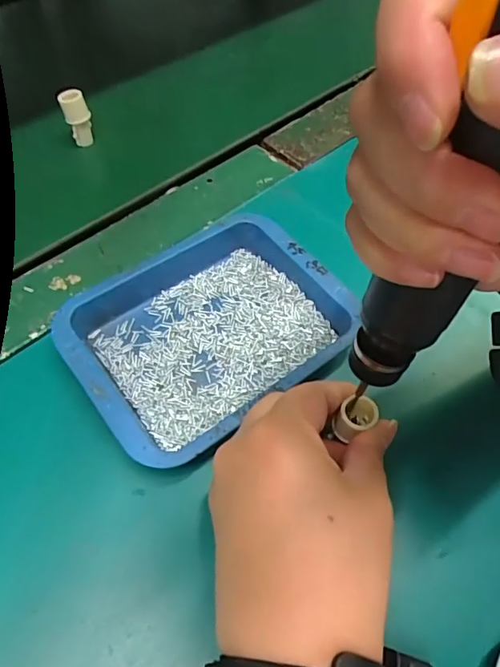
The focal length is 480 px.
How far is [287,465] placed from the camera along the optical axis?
182 millimetres

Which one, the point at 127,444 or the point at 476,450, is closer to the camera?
the point at 127,444

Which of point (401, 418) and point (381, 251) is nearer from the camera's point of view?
point (381, 251)

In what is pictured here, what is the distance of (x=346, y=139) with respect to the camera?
0.41m

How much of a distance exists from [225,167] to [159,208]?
2.58 inches

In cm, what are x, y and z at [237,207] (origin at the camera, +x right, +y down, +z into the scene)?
(-0.9, -9.5, 36.1)

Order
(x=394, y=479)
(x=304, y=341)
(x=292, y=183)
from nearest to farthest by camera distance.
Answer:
(x=394, y=479), (x=304, y=341), (x=292, y=183)

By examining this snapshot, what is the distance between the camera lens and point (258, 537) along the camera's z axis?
174mm

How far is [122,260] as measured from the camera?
32.6cm

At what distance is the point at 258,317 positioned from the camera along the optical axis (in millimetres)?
301

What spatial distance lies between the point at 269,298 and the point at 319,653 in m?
0.20

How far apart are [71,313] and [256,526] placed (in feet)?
0.54

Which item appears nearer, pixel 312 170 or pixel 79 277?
pixel 79 277

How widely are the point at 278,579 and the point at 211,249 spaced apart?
0.21m

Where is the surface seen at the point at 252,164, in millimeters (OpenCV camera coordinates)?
(2, -135, 385)

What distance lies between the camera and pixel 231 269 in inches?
12.59

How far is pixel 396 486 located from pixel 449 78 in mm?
213

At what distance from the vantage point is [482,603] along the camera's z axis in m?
0.23

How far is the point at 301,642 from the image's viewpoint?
6.11 inches

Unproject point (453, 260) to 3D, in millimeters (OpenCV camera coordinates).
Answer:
(56, -20, 132)

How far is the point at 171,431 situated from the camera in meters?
0.26

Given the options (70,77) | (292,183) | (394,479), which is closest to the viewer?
(394,479)
